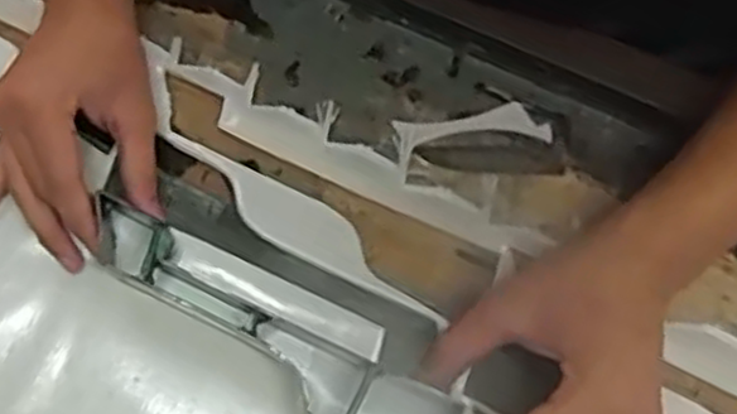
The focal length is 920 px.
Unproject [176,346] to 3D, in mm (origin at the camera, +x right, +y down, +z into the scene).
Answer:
(-100, 72, 469)

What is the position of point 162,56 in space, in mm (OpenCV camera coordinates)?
(-120, -88, 525)

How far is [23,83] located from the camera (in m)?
0.445

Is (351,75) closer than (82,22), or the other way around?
(82,22)

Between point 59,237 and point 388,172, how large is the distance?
0.592ft

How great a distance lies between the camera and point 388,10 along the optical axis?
1.777ft

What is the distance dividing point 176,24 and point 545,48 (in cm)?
21.8

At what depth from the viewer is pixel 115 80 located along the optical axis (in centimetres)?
47.2

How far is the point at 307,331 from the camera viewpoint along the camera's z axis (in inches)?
18.82

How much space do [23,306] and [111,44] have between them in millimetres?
147

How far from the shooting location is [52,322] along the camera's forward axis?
1.552 ft

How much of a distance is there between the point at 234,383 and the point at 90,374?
0.246 feet

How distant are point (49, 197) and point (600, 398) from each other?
0.927ft

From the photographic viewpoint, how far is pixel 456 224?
0.504 meters

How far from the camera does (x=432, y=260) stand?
1.659 feet

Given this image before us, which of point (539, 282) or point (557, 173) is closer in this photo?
point (539, 282)

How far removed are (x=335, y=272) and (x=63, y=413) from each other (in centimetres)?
15.9

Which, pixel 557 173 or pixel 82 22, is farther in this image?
pixel 557 173

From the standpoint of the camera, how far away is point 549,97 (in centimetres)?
53.2

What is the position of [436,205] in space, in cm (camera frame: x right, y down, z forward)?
(3.6, -0.1, 50.7)

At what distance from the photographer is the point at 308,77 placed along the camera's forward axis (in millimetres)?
535
